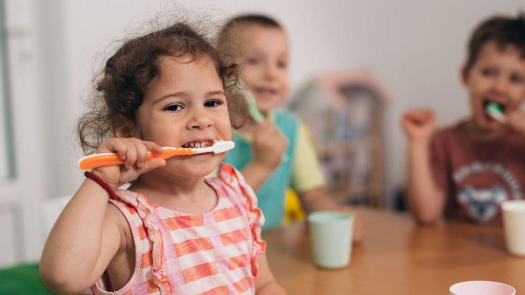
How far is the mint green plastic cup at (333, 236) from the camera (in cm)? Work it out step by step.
Endpoints: (330, 211), (330, 269)
True size: about 10.6 cm
Size in pixels = 269 - 211 = 58 px
Focal length: about 530 px
Distance = focal length * true size / size in pixels = 530 * 10.6 / 58 = 96.9 cm
